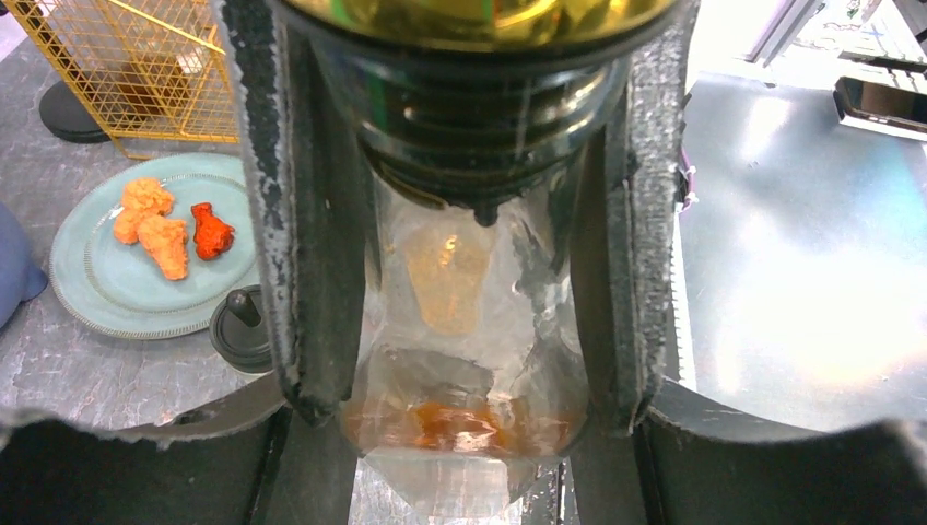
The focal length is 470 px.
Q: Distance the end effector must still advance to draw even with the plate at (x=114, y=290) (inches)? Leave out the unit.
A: 7.2
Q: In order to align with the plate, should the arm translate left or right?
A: left
